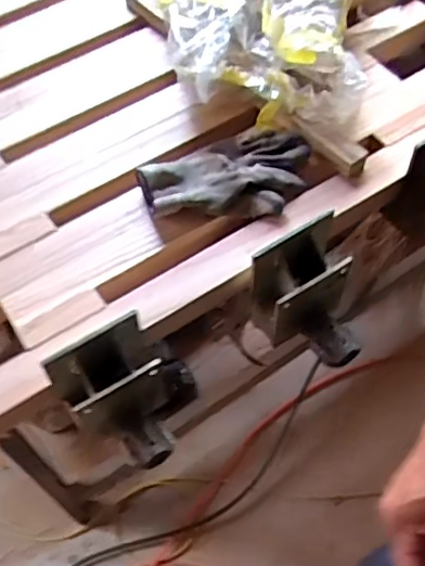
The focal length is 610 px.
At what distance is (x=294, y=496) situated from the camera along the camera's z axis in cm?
132.7

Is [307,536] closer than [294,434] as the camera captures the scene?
Yes

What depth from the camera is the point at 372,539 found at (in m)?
1.25

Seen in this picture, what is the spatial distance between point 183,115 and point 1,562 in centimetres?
102.0

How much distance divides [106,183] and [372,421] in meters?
0.94

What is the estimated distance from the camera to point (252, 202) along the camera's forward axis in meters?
0.73

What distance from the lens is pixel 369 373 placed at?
1.46 m

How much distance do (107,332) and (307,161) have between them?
0.33 m

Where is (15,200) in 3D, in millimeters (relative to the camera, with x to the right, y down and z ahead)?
(-239, -98, 755)

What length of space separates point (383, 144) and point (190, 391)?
2.649ft

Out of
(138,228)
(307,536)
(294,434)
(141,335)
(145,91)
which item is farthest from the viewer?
(294,434)

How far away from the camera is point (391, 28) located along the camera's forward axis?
2.891 feet

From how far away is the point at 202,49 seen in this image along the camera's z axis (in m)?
0.73

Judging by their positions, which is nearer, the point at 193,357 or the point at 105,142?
the point at 105,142

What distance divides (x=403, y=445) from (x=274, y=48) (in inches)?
38.78

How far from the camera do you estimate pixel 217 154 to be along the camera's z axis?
29.59 inches

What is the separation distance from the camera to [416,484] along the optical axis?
0.40m

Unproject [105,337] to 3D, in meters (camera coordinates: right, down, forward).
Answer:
(-0.110, 0.057, 0.624)

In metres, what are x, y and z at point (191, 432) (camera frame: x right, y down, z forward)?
(-0.049, 0.346, 1.375)

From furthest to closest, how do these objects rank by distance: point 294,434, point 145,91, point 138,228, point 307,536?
point 294,434, point 307,536, point 145,91, point 138,228

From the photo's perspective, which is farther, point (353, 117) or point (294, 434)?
point (294, 434)

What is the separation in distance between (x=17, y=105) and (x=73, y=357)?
397 mm

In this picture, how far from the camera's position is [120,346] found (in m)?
0.64
